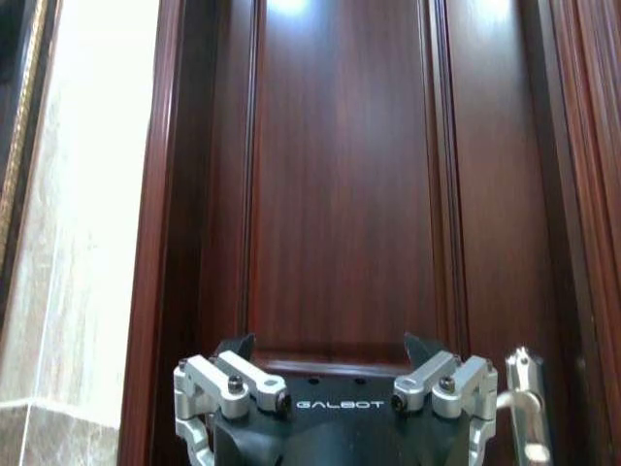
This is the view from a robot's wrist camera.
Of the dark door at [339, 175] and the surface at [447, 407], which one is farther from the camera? The dark door at [339, 175], it's more distant.
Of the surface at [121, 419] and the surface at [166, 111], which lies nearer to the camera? The surface at [121, 419], I think.
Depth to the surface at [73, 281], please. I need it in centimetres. That's 80.2 centimetres.
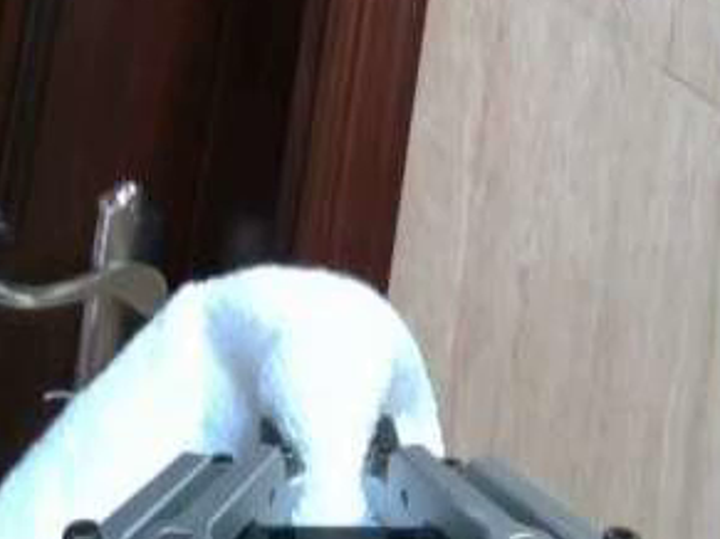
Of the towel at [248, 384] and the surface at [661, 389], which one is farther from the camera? The surface at [661, 389], it's more distant.
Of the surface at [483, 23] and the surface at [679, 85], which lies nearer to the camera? The surface at [483, 23], I think.
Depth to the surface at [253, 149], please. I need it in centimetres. That's 49.3 centimetres.
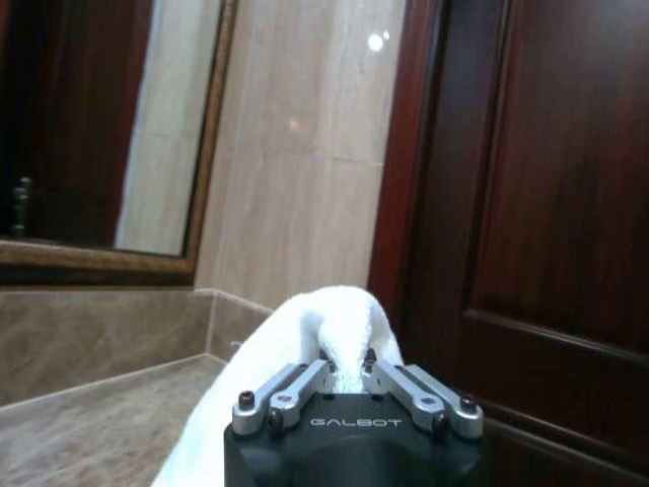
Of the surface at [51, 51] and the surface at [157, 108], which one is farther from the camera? The surface at [51, 51], it's more distant.
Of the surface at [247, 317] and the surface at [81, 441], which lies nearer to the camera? The surface at [81, 441], I think.
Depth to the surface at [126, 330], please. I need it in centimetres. That's 58.7 centimetres.
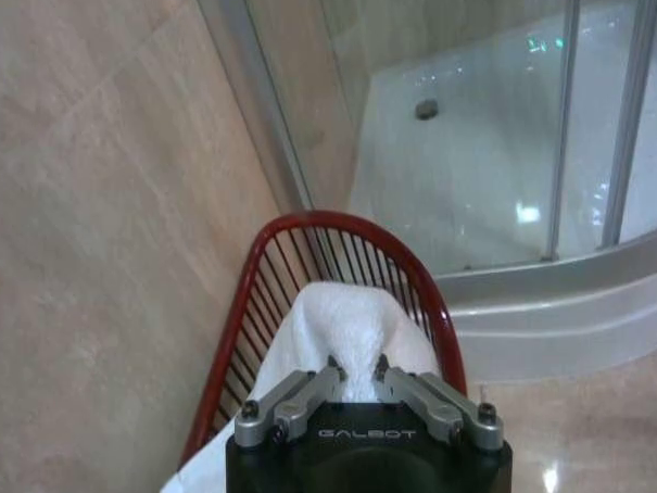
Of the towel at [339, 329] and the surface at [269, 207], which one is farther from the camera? The surface at [269, 207], it's more distant.
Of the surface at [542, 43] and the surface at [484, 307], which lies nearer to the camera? The surface at [542, 43], I think.
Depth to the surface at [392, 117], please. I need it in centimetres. That's 43.1 centimetres.
